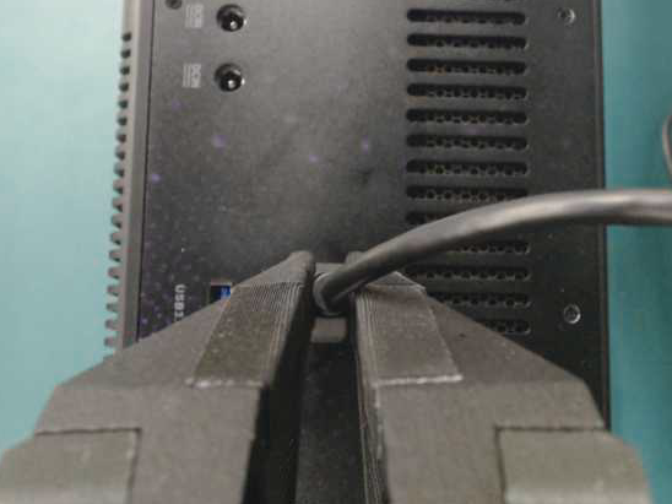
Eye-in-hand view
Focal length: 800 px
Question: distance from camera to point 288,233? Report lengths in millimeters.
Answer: 188 millimeters.

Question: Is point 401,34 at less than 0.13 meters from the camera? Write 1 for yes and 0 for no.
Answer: 0

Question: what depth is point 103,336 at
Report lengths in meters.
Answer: 0.358 meters.

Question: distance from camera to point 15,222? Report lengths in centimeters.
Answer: 36.1 centimeters.

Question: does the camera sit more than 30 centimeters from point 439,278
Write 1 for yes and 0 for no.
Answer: 0

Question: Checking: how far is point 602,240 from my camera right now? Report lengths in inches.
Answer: 7.5 inches.

